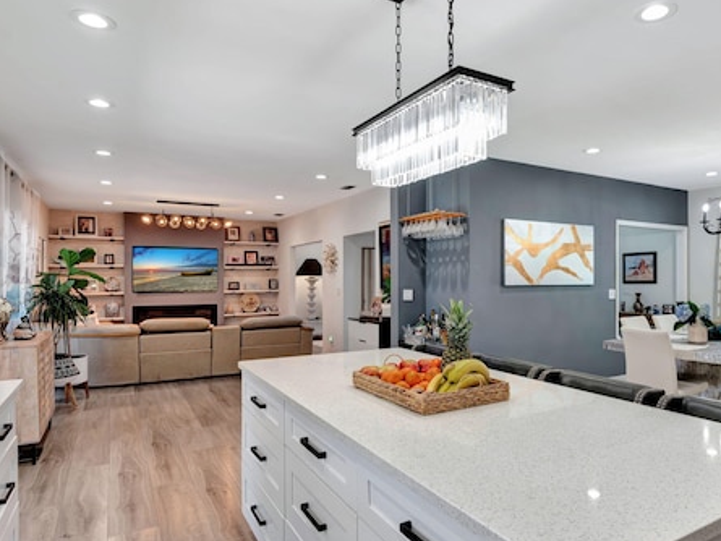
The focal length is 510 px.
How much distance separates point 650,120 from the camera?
359 centimetres

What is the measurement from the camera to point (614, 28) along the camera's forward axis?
2308 mm

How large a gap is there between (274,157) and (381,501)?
4269 millimetres

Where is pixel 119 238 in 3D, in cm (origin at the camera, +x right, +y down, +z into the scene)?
(-418, -54, 963)

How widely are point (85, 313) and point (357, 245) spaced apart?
353 centimetres

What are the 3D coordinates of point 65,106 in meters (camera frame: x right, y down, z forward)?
(-1.94, -1.09, 3.71)

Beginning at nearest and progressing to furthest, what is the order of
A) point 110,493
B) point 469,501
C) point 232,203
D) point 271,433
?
point 469,501 < point 271,433 < point 110,493 < point 232,203

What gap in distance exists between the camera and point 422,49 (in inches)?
103

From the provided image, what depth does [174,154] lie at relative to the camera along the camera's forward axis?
16.5 ft

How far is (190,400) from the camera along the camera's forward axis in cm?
563

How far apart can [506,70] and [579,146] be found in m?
1.91

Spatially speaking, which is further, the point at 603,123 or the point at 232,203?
the point at 232,203

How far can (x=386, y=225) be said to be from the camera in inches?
255

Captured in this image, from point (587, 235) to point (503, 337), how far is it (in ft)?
5.30

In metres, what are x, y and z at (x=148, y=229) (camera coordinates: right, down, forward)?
(-3.71, -0.72, 9.67)

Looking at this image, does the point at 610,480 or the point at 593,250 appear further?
the point at 593,250

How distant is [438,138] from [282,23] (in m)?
1.00

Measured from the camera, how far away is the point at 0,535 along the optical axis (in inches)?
77.7

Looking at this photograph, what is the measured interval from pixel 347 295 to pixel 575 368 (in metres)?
3.35

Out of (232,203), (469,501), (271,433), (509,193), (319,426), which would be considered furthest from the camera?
(232,203)

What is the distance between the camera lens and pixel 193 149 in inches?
191

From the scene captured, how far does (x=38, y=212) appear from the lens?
7.59 meters
